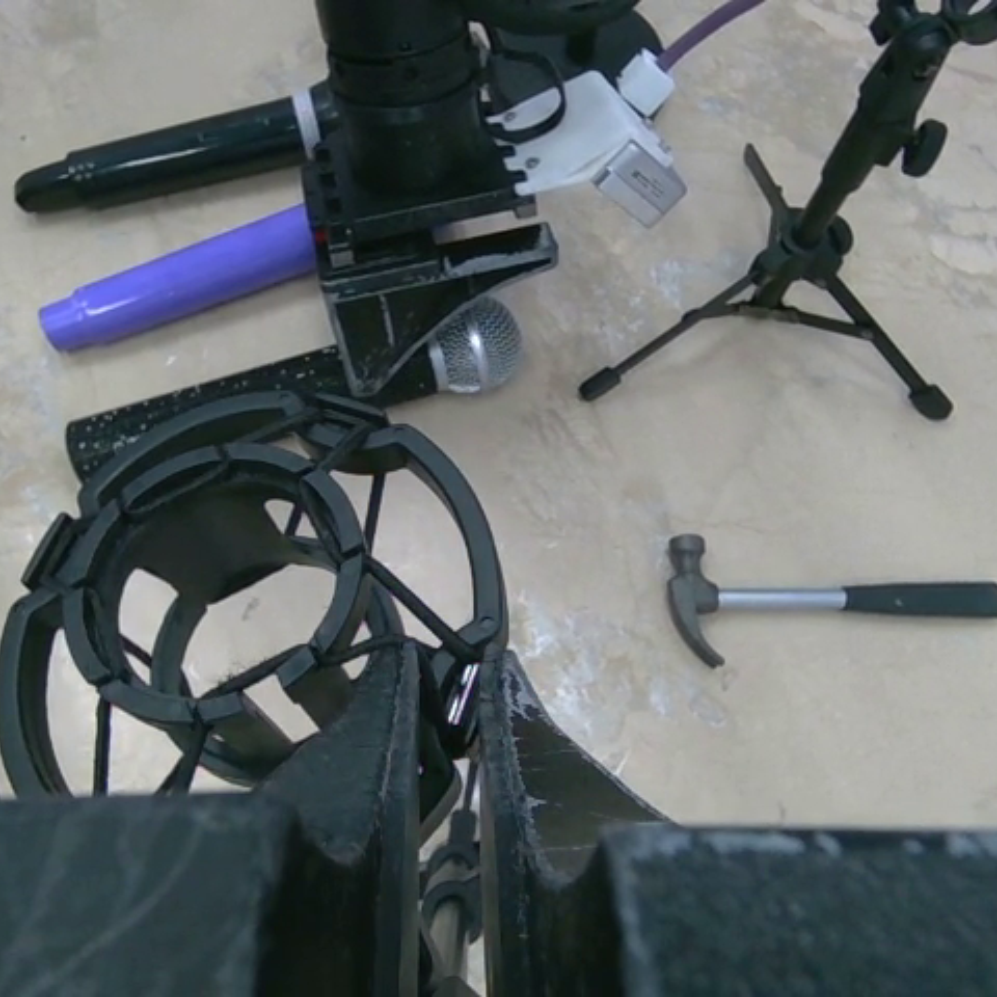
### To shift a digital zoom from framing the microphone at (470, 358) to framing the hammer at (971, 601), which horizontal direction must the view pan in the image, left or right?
Right.

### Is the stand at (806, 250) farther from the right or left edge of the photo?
Left.

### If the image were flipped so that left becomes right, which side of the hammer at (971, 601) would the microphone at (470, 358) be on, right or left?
Right.

